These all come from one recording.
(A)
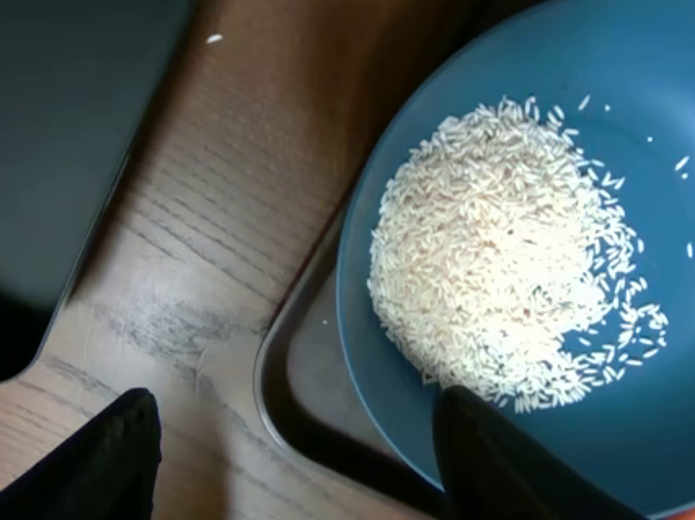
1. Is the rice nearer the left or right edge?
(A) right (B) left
(A) right
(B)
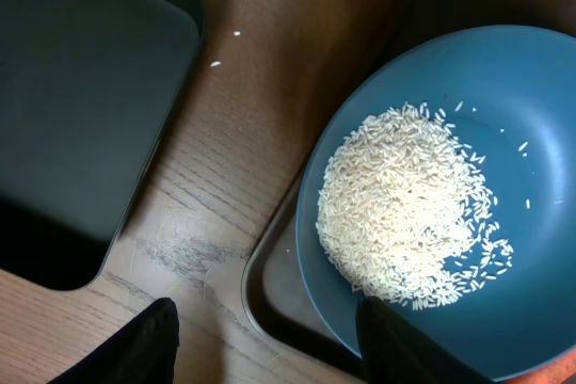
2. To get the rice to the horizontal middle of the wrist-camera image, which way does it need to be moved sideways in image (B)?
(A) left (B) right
(A) left
